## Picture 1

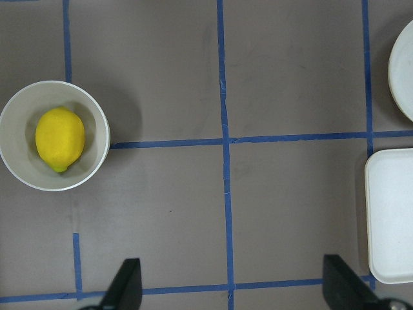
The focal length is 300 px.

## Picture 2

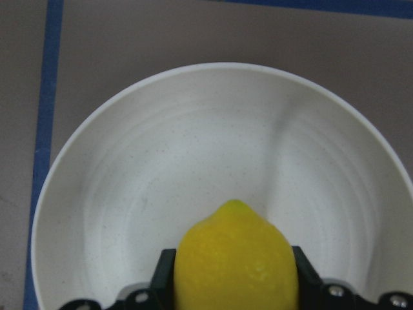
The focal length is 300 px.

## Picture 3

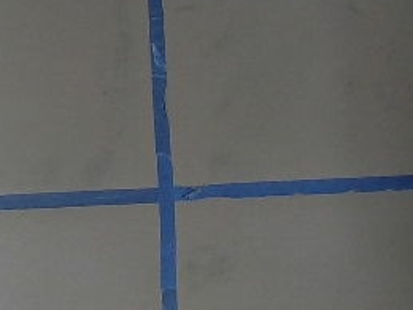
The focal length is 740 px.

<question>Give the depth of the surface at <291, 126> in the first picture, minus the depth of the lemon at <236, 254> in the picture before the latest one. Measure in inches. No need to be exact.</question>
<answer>14 inches</answer>
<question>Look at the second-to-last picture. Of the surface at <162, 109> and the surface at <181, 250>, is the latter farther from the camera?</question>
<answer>No</answer>
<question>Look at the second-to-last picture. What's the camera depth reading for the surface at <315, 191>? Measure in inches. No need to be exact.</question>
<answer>Around 7 inches</answer>
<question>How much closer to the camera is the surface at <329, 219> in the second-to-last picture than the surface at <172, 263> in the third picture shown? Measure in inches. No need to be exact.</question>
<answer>12 inches</answer>
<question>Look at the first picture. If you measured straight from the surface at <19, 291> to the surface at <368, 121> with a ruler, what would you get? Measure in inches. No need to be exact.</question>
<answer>Around 25 inches</answer>
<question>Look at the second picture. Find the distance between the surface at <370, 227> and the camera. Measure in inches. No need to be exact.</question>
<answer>Around 6 inches</answer>
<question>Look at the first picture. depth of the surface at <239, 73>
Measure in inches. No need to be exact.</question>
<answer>Around 19 inches</answer>
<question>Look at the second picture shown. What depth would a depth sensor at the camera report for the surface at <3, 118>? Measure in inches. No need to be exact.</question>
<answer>Around 7 inches</answer>
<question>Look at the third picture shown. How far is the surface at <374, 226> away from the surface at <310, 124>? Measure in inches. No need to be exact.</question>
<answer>Around 3 inches</answer>
